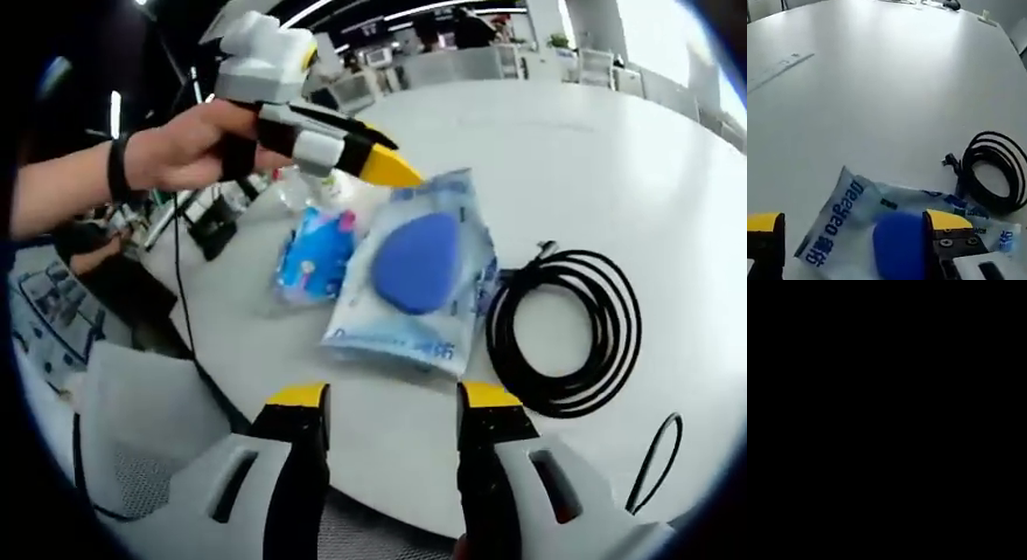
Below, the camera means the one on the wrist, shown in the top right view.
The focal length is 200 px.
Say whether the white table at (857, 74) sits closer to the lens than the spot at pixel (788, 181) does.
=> No.
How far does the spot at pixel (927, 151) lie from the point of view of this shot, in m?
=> ~0.253m.
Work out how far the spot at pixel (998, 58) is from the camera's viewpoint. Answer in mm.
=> ~573mm.
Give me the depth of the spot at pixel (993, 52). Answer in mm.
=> ~608mm.
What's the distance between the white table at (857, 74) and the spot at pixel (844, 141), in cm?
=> ~17.1cm.
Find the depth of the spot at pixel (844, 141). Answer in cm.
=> ~24.7cm.
